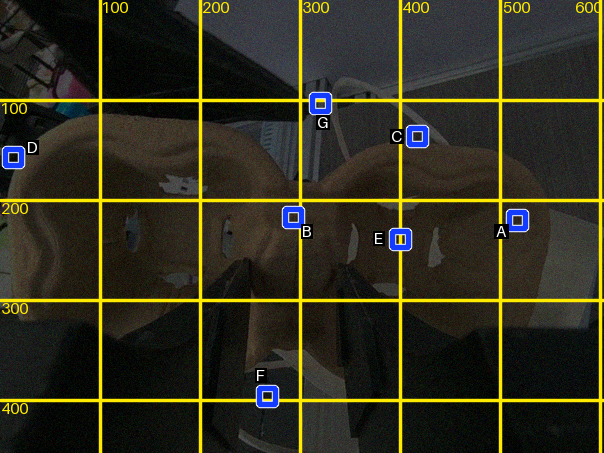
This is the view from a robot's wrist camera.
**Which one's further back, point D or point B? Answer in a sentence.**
Of point D and point B, the one sitting further away is point D.

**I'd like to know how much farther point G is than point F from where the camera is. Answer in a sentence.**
With point F set to zero depth, point G sits at 15 cm.

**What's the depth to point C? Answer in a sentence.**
The picture puts point C at a depth of 56 cm.

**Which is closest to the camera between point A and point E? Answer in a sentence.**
Weighing point A against point E for camera distance, the nearer is point A.

